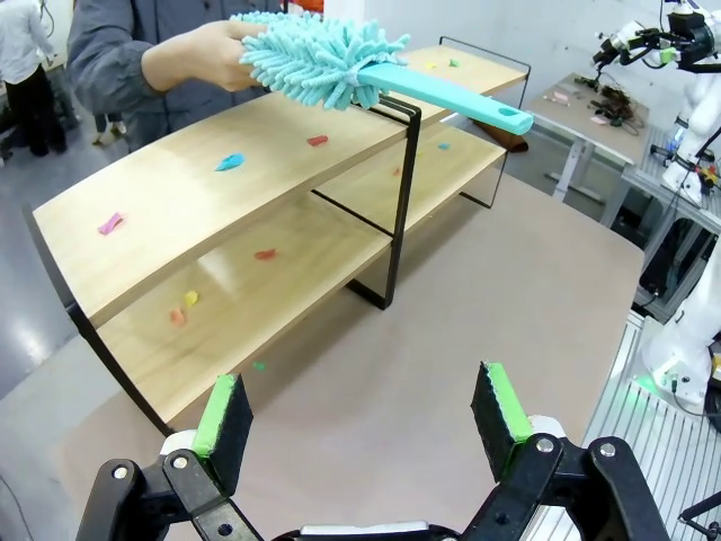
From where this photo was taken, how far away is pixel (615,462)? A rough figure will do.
8 cm
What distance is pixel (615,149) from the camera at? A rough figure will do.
149 cm
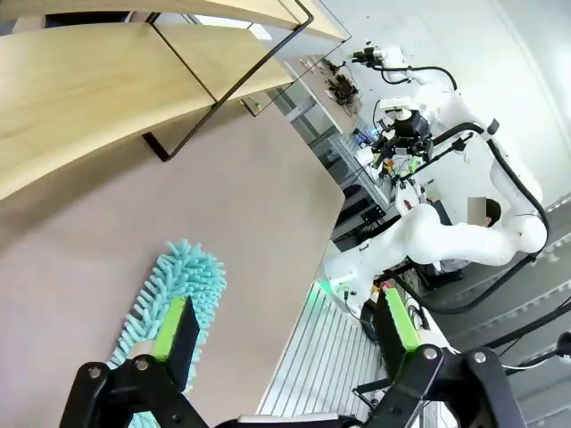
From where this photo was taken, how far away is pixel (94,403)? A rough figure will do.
7 cm
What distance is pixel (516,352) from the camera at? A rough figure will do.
224 cm
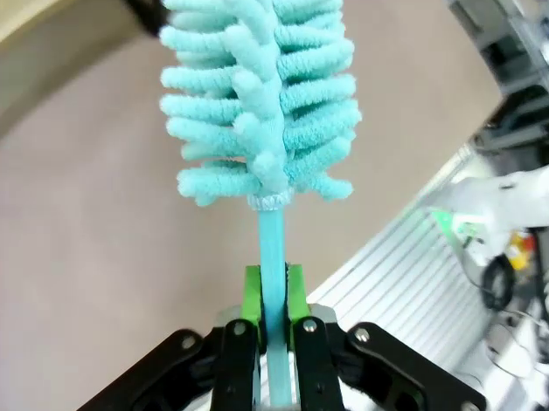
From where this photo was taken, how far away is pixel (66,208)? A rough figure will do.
33 cm
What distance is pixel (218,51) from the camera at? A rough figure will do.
8 cm
